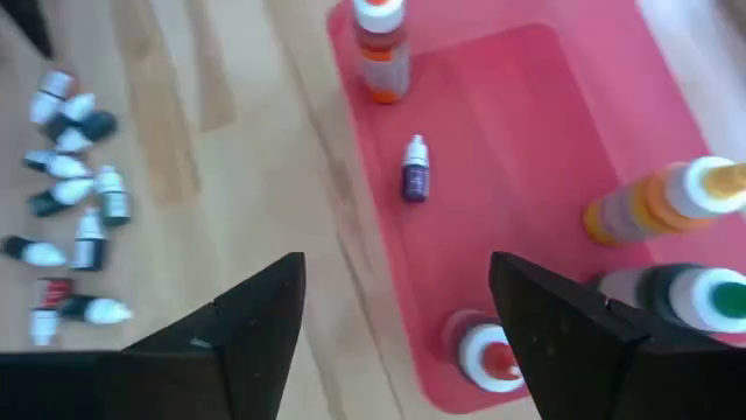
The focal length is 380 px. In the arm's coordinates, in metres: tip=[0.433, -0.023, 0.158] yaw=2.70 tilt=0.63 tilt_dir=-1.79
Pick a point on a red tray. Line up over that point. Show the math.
Red tray: at (542, 105)
Going straight down, the gripper lands at: (423, 296)
Offset right in the image ≈ 0.093 m
Offset up in the image ≈ 0.142 m
Image right, in the arm's axes = (cos(yaw), sin(yaw)) = (cos(2.70), sin(2.70)) = (-0.904, 0.427)
Image up, in the arm's axes = (-sin(yaw), cos(yaw)) = (-0.427, -0.904)
Move = offset right × image right + offset up × image up = 0.093 × (-0.904, 0.427) + 0.142 × (-0.427, -0.904) = (-0.145, -0.089) m
Target = tip + move = (0.433, -0.023) + (-0.145, -0.089) = (0.288, -0.112) m
Length of the move = √((-0.145)² + (-0.089)²) = 0.170 m
Lined up to begin with (within 0.02 m)? 0.170 ≥ 0.02, so no
